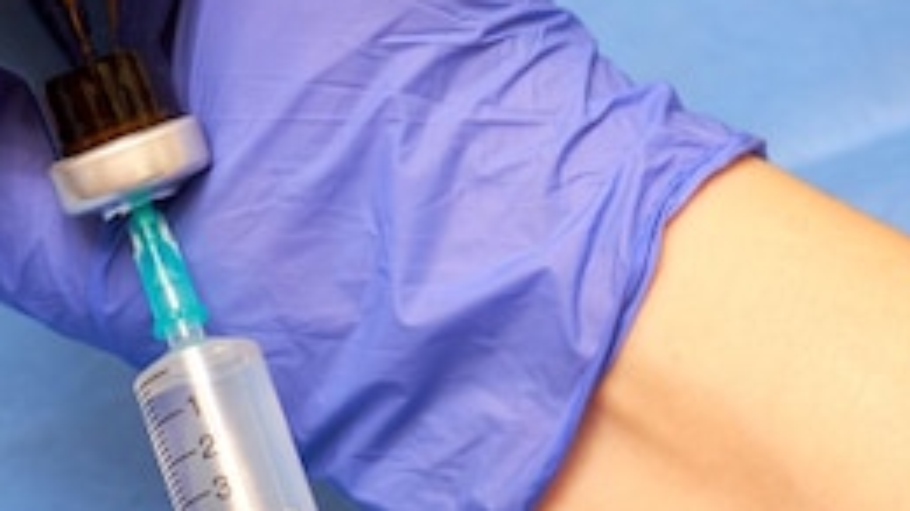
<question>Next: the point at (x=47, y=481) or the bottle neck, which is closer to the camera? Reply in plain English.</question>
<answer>The bottle neck is nearer the lens.</answer>
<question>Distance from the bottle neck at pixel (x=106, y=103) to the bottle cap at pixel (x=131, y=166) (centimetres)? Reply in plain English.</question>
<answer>Somewhere around 0.9 cm.</answer>
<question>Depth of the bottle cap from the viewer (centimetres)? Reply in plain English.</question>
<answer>39.5 cm from the camera.</answer>
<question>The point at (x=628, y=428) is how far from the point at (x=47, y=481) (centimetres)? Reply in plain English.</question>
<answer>Just about 11.0 cm.</answer>
